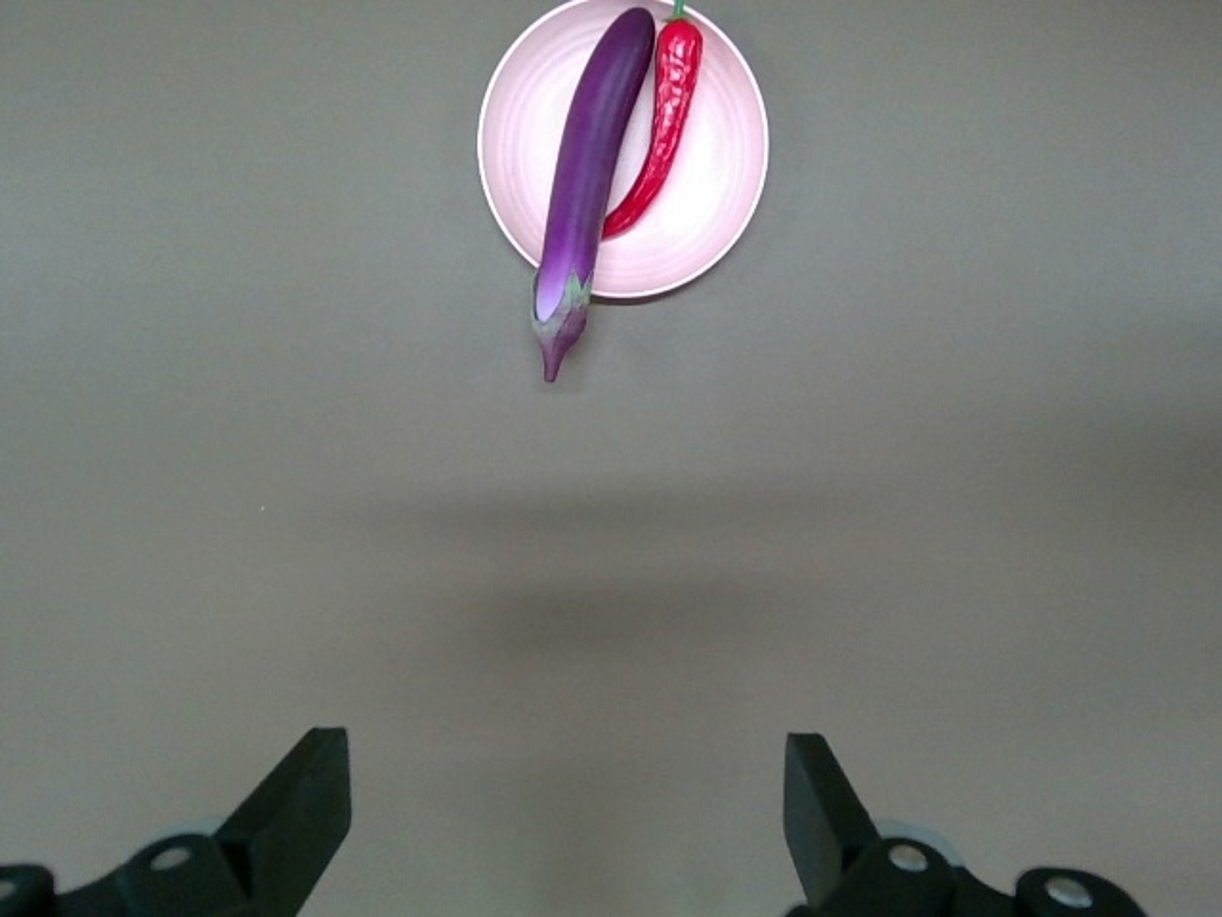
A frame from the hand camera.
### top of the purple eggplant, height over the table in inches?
2.3 inches

